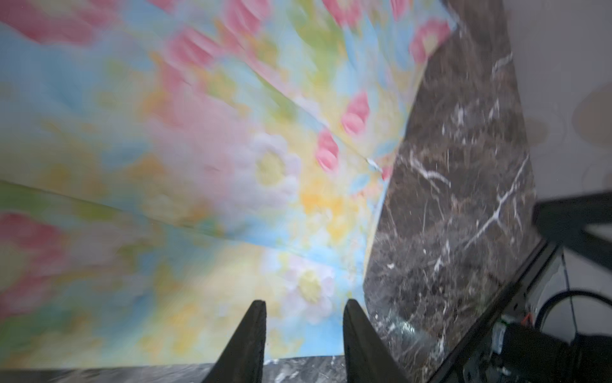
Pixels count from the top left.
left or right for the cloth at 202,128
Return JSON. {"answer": "left"}
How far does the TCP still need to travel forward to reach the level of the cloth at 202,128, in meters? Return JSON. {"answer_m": 0.069}
